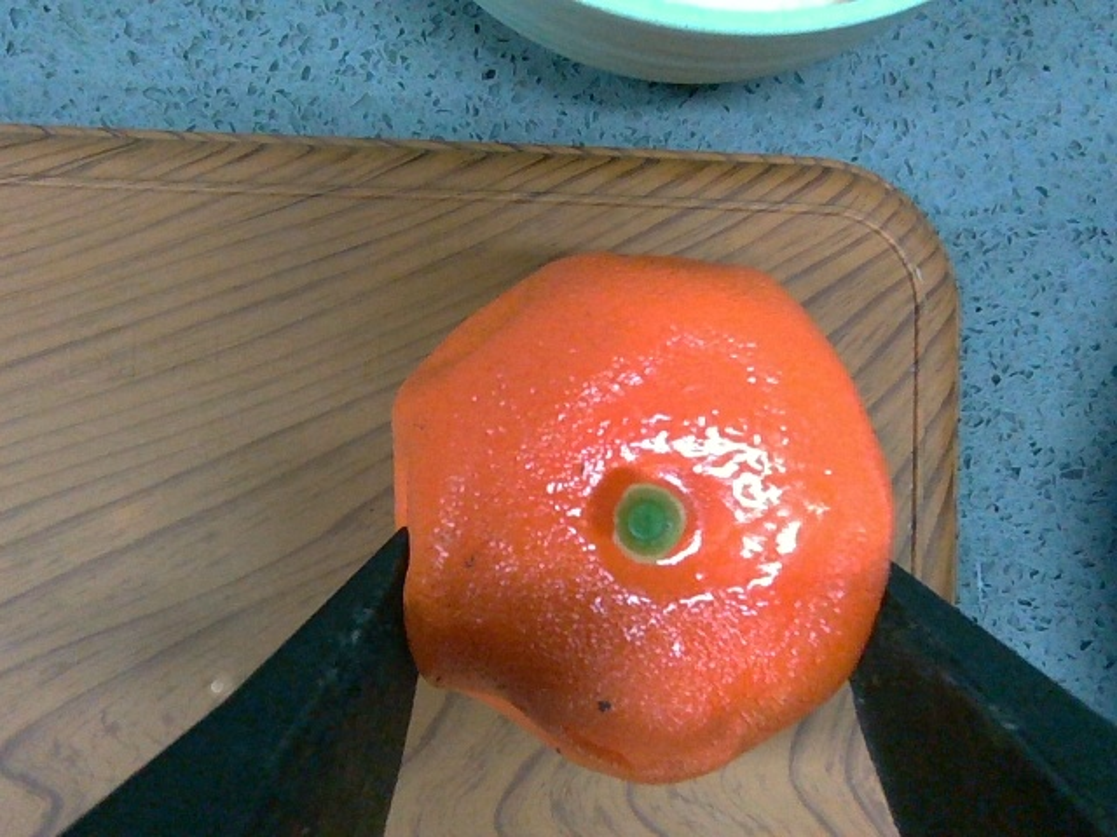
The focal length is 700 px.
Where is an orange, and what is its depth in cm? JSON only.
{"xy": [646, 501], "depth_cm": 7.8}
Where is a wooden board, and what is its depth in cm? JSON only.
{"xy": [222, 304], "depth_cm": 13.2}
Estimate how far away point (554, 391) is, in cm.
8.1
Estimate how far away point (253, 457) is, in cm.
13.3
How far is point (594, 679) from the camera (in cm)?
7.9
